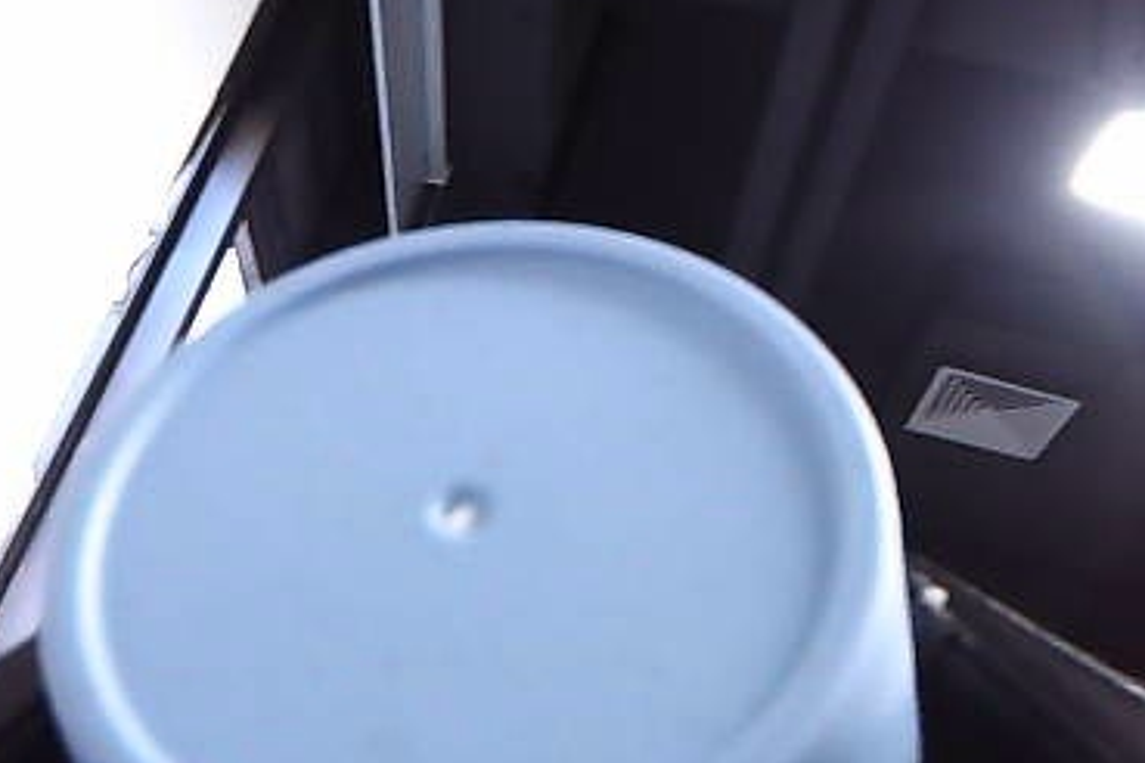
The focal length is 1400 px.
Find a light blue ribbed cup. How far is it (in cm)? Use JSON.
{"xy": [479, 631], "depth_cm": 9.1}
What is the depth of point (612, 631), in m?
0.090
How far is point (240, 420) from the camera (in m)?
0.104
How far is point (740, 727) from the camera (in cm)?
8.4
